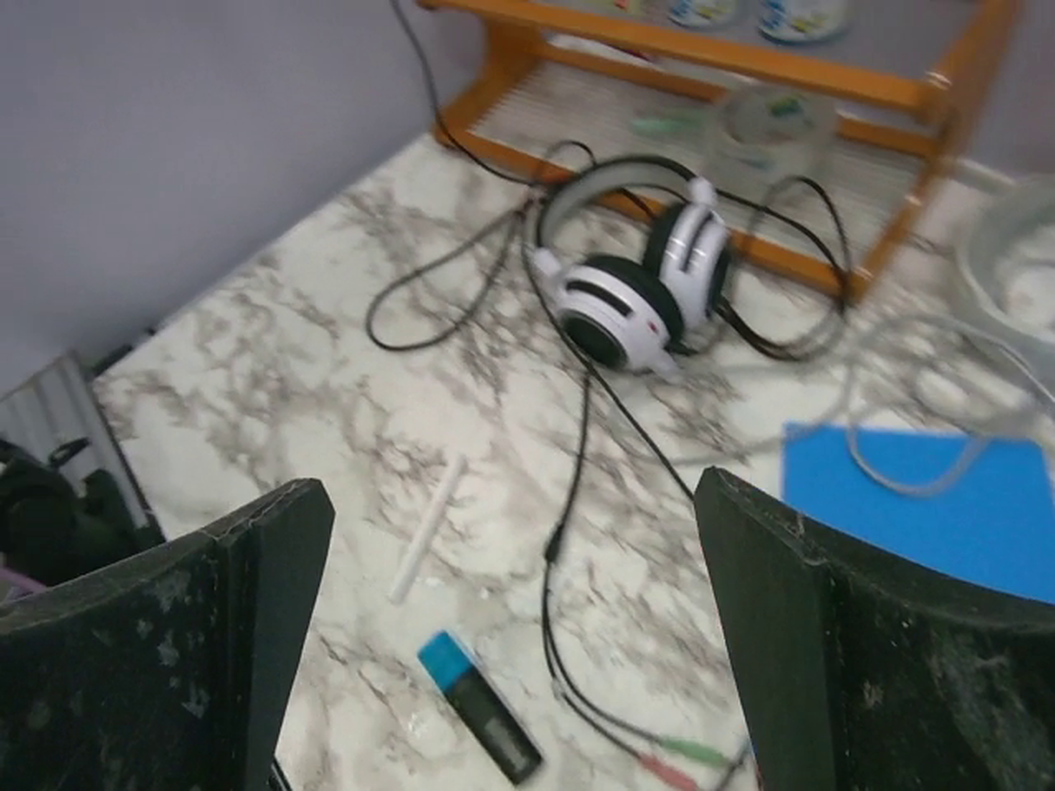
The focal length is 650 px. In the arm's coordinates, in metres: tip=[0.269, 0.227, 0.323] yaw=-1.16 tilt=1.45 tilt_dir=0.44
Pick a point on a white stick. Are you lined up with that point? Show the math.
White stick: at (434, 514)
Going straight down, the gripper lands at: (636, 694)
Error right in the image ≈ -0.143 m
Error up in the image ≈ 0.133 m
Image right, in the arm's axes = (cos(yaw), sin(yaw)) = (cos(-1.16), sin(-1.16)) = (0.399, -0.917)
Image up, in the arm's axes = (-sin(yaw), cos(yaw)) = (0.917, 0.399)
Move = error right × image right + error up × image up = -0.143 × (0.399, -0.917) + 0.133 × (0.917, 0.399) = (0.065, 0.184) m
Target = tip + move = (0.269, 0.227) + (0.065, 0.184) = (0.334, 0.411) m
Length of the move = √(0.065² + 0.184²) = 0.195 m
Lined up (within 0.02 m)? 0.195 ≥ 0.02, so no
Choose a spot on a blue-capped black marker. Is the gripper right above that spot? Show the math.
Blue-capped black marker: at (464, 684)
Going straight down, the gripper lands at: (636, 694)
Error right in the image ≈ -0.109 m
Error up in the image ≈ 0.007 m
Image right, in the arm's axes = (cos(yaw), sin(yaw)) = (cos(-1.16), sin(-1.16)) = (0.399, -0.917)
Image up, in the arm's axes = (-sin(yaw), cos(yaw)) = (0.917, 0.399)
Move = error right × image right + error up × image up = -0.109 × (0.399, -0.917) + 0.007 × (0.917, 0.399) = (-0.037, 0.103) m
Target = tip + move = (0.269, 0.227) + (-0.037, 0.103) = (0.232, 0.330) m
Length of the move = √((-0.037)² + 0.103²) = 0.109 m
Lined up (within 0.02 m)? 0.109 ≥ 0.02, so no
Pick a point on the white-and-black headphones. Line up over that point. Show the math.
White-and-black headphones: at (623, 308)
Going straight down, the gripper lands at: (636, 694)
Error right in the image ≈ 0.021 m, ignoring height (the point only appears left of the landing spot because of the viewpoint)
Error up in the image ≈ 0.237 m
Image right, in the arm's axes = (cos(yaw), sin(yaw)) = (cos(-1.16), sin(-1.16)) = (0.399, -0.917)
Image up, in the arm's axes = (-sin(yaw), cos(yaw)) = (0.917, 0.399)
Move = error right × image right + error up × image up = 0.021 × (0.399, -0.917) + 0.237 × (0.917, 0.399) = (0.226, 0.075) m
Target = tip + move = (0.269, 0.227) + (0.226, 0.075) = (0.495, 0.302) m
Length of the move = √(0.226² + 0.075²) = 0.238 m
Lined up to begin with (within 0.02 m)? 0.238 ≥ 0.02, so no
